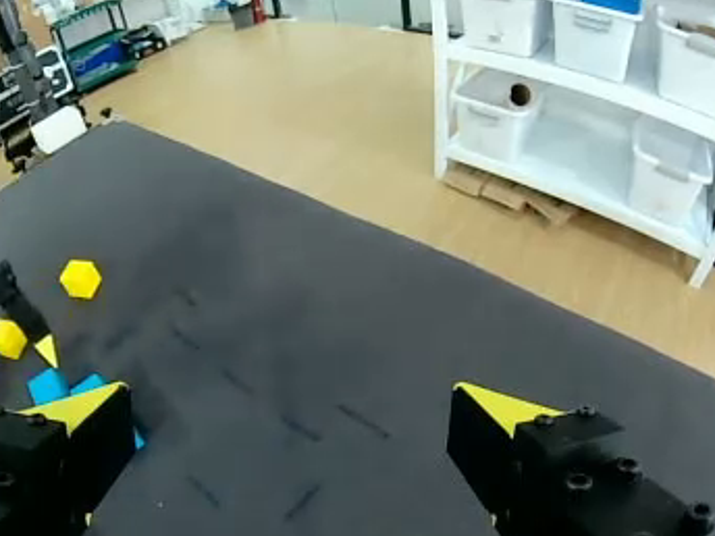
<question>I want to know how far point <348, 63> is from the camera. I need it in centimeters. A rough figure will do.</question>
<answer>The camera is 279 centimeters from point <348, 63>.</answer>
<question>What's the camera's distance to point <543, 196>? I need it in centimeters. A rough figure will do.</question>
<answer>Approximately 155 centimeters.</answer>
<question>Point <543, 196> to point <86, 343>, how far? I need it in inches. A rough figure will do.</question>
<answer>Roughly 62 inches in a straight line.</answer>
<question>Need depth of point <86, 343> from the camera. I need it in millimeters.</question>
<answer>Roughly 368 millimeters from the viewpoint.</answer>
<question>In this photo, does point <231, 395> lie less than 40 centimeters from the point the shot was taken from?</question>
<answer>Yes.</answer>
